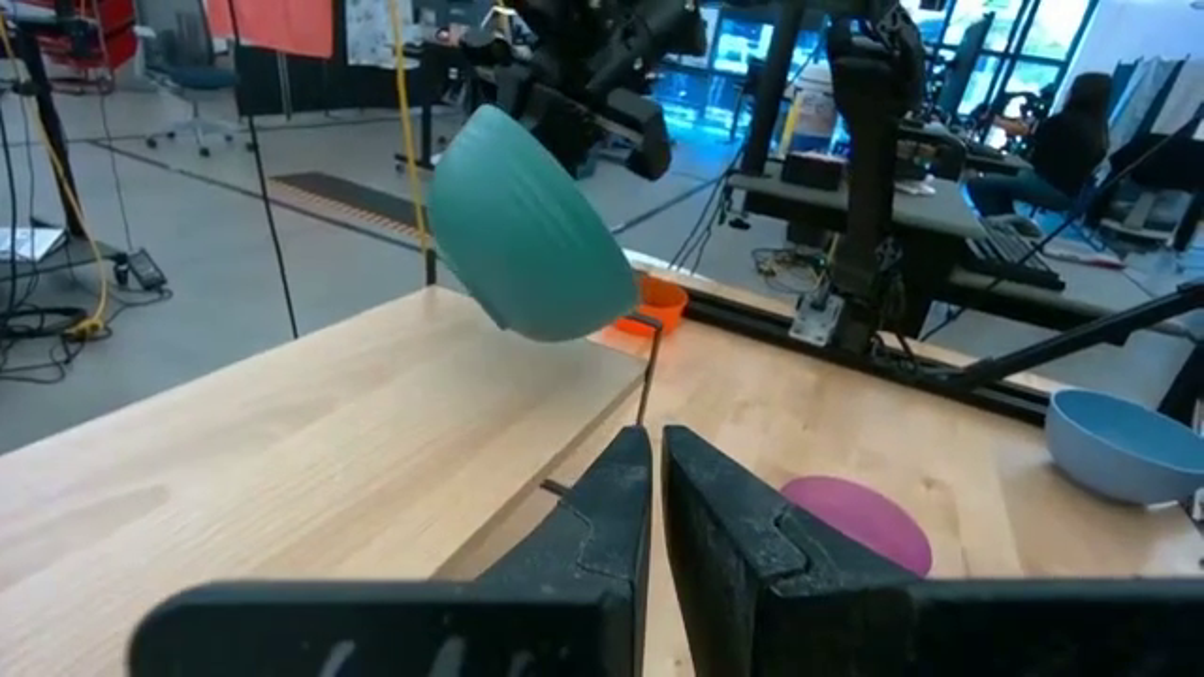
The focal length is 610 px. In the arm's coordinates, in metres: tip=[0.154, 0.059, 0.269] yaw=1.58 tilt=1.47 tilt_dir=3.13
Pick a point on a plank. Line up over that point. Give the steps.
Plank: at (283, 469)
Spot straight below the gripper: below the picture
Error right in the picture ≈ -0.147 m
Error up in the picture ≈ 0.140 m
Picture right, in the arm's axes = (cos(yaw), sin(yaw)) = (cos(1.58), sin(1.58)) = (-0.009, 1.000)
Picture up, in the arm's axes = (-sin(yaw), cos(yaw)) = (-1.000, -0.009)
Move = error right × picture right + error up × picture up = -0.147 × (-0.009, 1.000) + 0.140 × (-1.000, -0.009) = (-0.139, -0.148) m
Goal = tip + move = (0.154, 0.059) + (-0.139, -0.148) = (0.015, -0.089) m
Distance to move = √((-0.139)² + (-0.148)²) = 0.203 m
Lined up before the move (within 0.02 m)? 0.203 ≥ 0.02, so no
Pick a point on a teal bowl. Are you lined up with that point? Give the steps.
Teal bowl: at (537, 224)
Spot straight below the gripper: below the picture
Error right in the picture ≈ -0.042 m
Error up in the picture ≈ 0.204 m
Picture right, in the arm's axes = (cos(yaw), sin(yaw)) = (cos(1.58), sin(1.58)) = (-0.009, 1.000)
Picture up, in the arm's axes = (-sin(yaw), cos(yaw)) = (-1.000, -0.009)
Move = error right × picture right + error up × picture up = -0.042 × (-0.009, 1.000) + 0.204 × (-1.000, -0.009) = (-0.204, -0.044) m
Goal = tip + move = (0.154, 0.059) + (-0.204, -0.044) = (-0.050, 0.015) m
Distance to move = √((-0.204)² + (-0.044)²) = 0.209 m
Lined up (within 0.02 m)? 0.209 ≥ 0.02, so no
